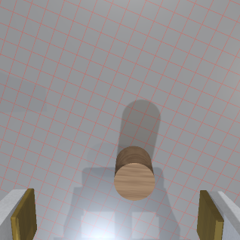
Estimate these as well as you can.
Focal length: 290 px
distance from camera to the cylinder at pixel (134,174): 221 mm.
the spot at (17,151) observed depth: 260 mm.
the spot at (238,93) range from camera: 242 mm.
line length the cylinder at pixel (134,174) to the spot at (238,93): 109 mm.
